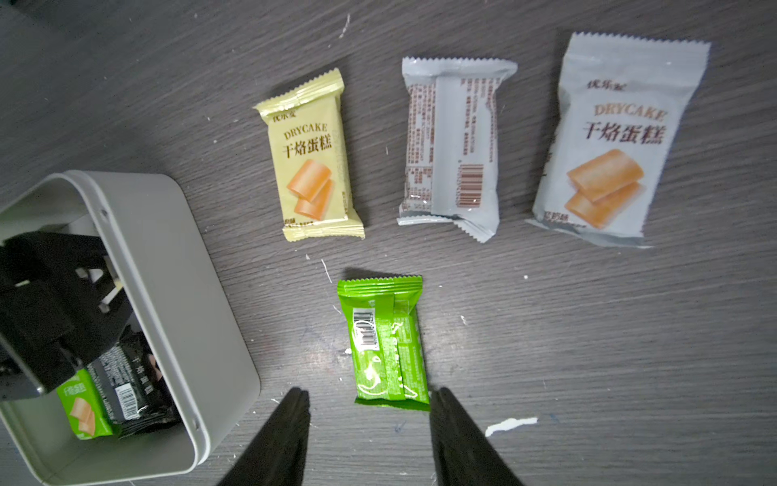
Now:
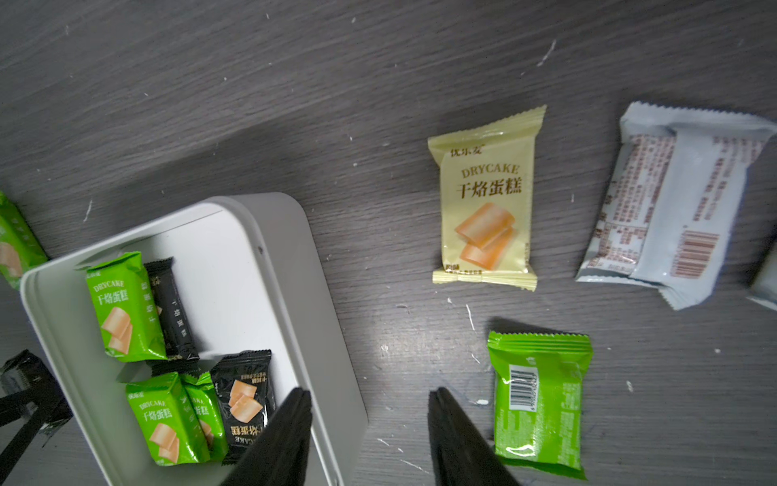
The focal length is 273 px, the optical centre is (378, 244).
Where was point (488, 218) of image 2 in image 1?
[310, 173]
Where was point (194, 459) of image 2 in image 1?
[108, 431]
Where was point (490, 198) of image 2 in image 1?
[309, 155]
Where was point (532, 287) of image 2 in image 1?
[361, 234]
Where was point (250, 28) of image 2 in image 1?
[119, 31]
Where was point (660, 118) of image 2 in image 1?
[430, 70]
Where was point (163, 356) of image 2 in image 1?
hidden
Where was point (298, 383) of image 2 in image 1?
[145, 329]
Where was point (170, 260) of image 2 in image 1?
hidden
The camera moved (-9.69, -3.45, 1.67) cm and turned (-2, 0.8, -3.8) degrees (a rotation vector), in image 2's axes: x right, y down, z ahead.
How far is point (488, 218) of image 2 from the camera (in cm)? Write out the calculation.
Same point in image 1: (310, 173)
Lens distortion: small
Corrected for the turn = (310, 173) rotated by (2, -0.8, 3.8) degrees = (310, 158)
Parallax in x = 310 − 488 = -178 px
Pixels from centre = 310 − 378 = -68 px
Depth = (focal length × move right − pixels from centre × move ahead) / parallax = (273 × (-9.69) − (-68) × 1.67) / (-178) = (-2645.37 − (-113.56)) / (-178) = -2531.81 / (-178) = 14.2 cm
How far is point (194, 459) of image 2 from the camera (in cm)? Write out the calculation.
Same point in image 1: (108, 431)
Lens distortion: small, but non-square pixels can throw off triangulation
Estimated depth ≈ 20.8 cm
